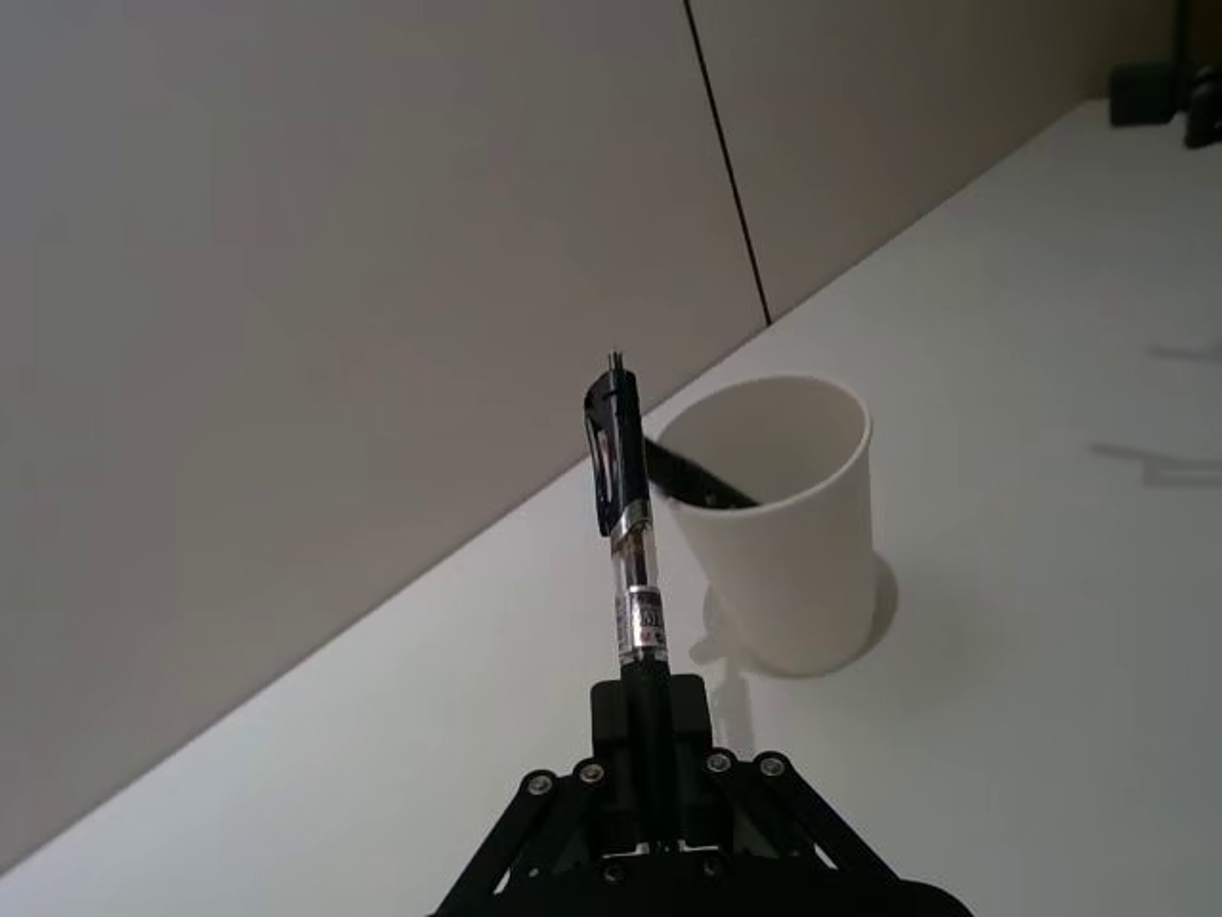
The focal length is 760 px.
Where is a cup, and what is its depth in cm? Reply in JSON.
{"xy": [787, 562], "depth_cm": 27.1}
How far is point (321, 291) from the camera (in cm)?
39.7
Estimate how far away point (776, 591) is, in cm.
28.1
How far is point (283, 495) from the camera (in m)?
0.428
